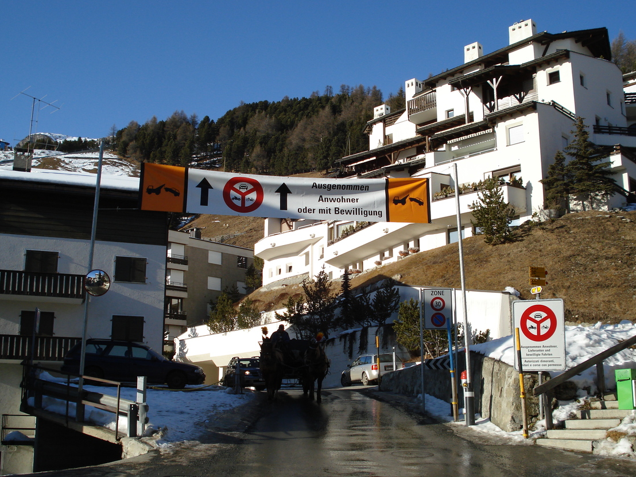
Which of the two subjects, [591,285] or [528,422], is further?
[591,285]

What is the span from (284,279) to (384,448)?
53277 mm

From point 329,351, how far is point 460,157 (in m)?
23.7

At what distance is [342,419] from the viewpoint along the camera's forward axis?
48.8 feet

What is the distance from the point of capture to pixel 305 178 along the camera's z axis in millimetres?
15273

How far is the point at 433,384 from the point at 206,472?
1114cm

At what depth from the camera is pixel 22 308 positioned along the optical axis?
2605 cm

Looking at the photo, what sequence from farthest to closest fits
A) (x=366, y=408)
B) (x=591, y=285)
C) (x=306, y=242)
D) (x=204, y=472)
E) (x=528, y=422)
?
1. (x=306, y=242)
2. (x=591, y=285)
3. (x=366, y=408)
4. (x=528, y=422)
5. (x=204, y=472)

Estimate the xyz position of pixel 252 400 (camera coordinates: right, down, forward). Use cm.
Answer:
(-200, 492, 1888)

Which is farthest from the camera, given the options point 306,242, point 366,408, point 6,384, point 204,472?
point 306,242

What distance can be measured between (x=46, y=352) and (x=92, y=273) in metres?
11.4

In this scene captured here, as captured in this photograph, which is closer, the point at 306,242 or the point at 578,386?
the point at 578,386

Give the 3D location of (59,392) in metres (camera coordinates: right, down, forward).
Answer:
(-6.68, 3.99, 16.14)

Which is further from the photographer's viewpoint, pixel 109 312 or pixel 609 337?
pixel 109 312

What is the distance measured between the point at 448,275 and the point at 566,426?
97.0 feet

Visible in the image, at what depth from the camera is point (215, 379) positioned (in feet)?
171

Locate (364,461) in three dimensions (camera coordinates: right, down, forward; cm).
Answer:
(73, 351, 973)

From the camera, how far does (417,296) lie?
3538cm

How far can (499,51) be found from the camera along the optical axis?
188 ft

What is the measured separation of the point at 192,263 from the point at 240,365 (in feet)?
131

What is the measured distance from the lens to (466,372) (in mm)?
13552

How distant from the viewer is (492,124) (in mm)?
50116

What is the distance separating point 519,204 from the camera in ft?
147
